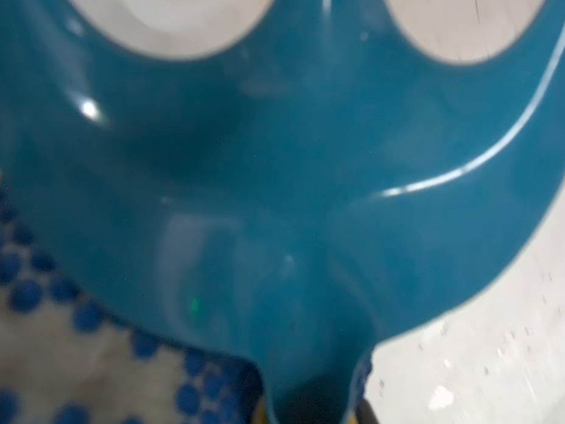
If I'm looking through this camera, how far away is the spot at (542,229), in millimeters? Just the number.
247

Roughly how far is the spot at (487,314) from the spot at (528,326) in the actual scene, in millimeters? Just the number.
24

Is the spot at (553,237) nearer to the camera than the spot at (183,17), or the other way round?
spot at (183,17)

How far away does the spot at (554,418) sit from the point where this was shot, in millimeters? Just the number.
254

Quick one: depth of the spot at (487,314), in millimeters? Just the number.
262

